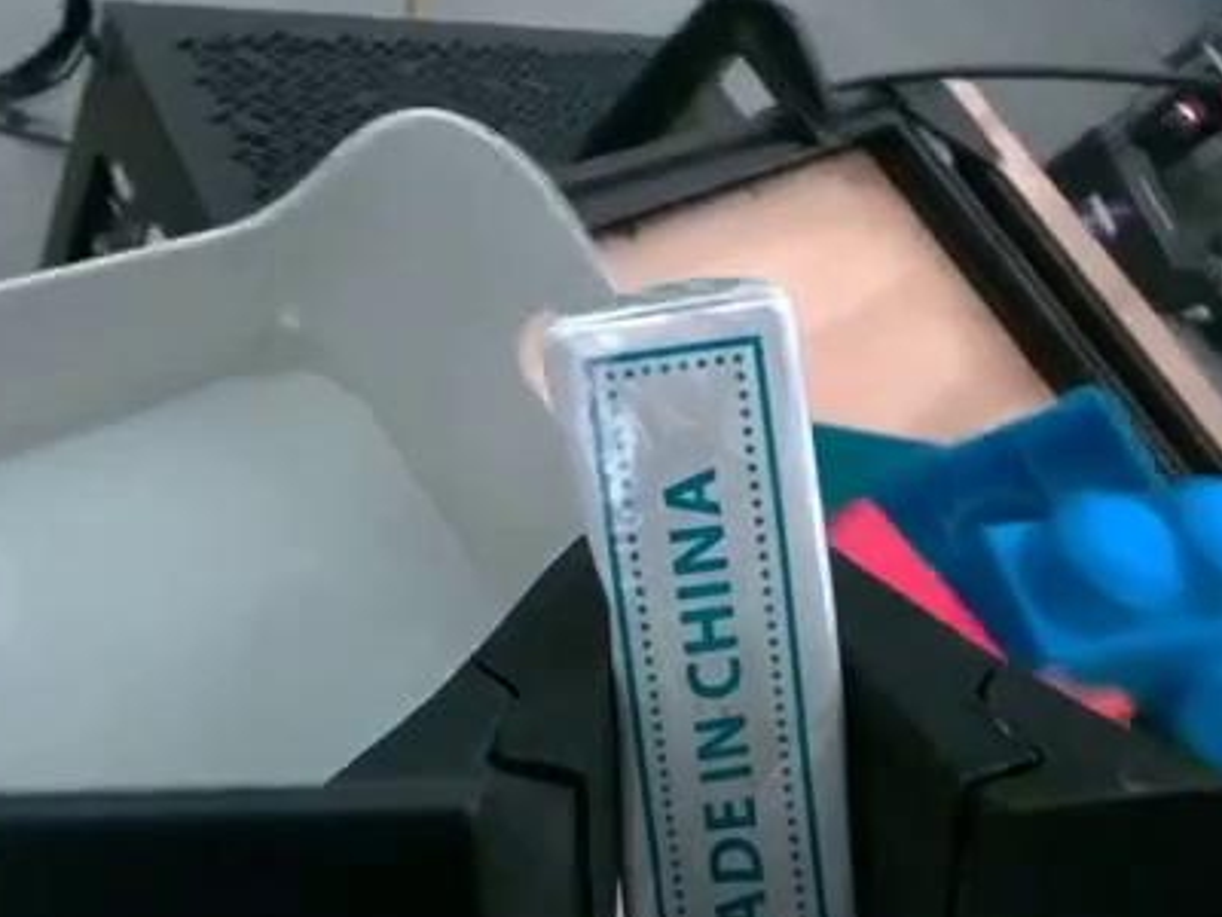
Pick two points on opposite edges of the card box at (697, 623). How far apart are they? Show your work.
Actual size ≈ 1.6 cm
Endpoints: (612, 635), (833, 604)
Size in the image = √((833 - 612)² + (635 - 604)²) = 223 px
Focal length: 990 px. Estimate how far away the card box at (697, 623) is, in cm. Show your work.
Distance = focal length × actual size / size in the image = 990 × 1.6 / 223 = 7.1 cm
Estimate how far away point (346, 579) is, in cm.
21.1
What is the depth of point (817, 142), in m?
0.400
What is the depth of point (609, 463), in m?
0.072
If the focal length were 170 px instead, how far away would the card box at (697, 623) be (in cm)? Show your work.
Distance = focal length × actual size / size in the image = 170 × 1.6 / 223 = 1.2 cm
